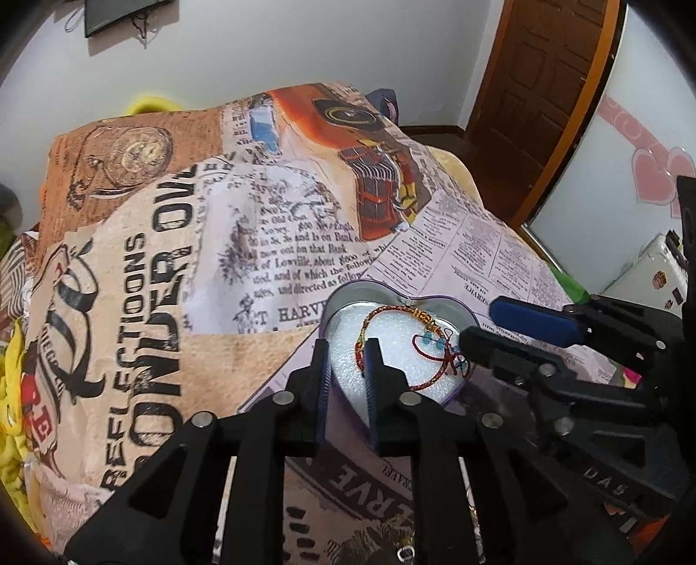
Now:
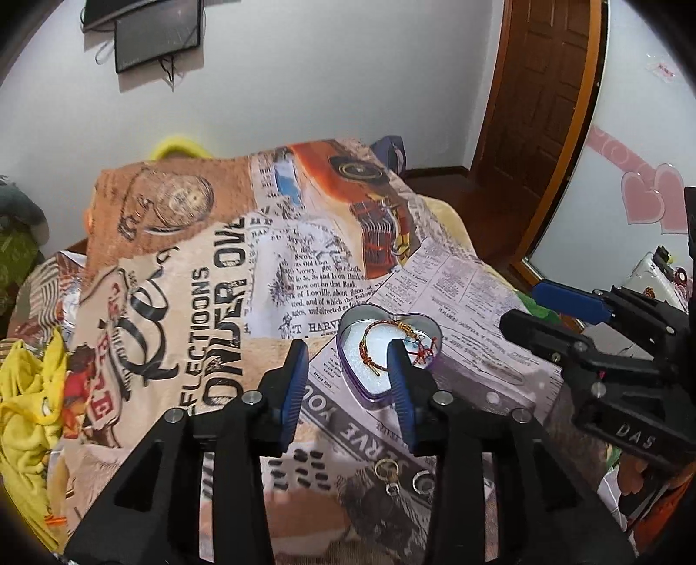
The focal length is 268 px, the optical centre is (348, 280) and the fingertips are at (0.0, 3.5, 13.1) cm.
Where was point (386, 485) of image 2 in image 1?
[398, 549]
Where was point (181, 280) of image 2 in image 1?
[112, 253]
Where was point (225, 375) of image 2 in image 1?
[156, 398]
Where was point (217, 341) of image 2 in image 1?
[147, 343]
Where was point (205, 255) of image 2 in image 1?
[142, 217]
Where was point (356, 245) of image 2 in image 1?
[346, 194]
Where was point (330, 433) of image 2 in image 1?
[314, 482]
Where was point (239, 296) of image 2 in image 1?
[179, 272]
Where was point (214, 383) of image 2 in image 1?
[141, 411]
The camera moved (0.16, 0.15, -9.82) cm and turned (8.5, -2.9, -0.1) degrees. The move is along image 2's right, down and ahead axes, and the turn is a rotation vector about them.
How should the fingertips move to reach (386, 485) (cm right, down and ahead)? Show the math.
In image 1: (398, 549)
Lens distortion: too large to triangulate
Depth ≈ 16.5 cm
Right of the camera ≈ 3.0 cm
Down from the camera ≈ 16.3 cm
From the fingertips = (right, down, depth) − fingertips = (3.0, 16.3, 16.5) − (0.0, 3.5, 13.1) = (3.0, 12.8, 3.4) cm
Would closing now pinch that exact spot? no
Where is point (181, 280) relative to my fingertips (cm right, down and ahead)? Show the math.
In image 1: (112, 253)
Lens distortion: too large to triangulate
Depth ≈ 27.7 cm
Right of the camera ≈ -20.2 cm
Down from the camera ≈ 0.0 cm
From the fingertips = (right, down, depth) − fingertips = (-20.2, 0.0, 27.7) − (0.0, 3.5, 13.1) = (-20.2, -3.5, 14.6) cm
Would closing now pinch that exact spot? no
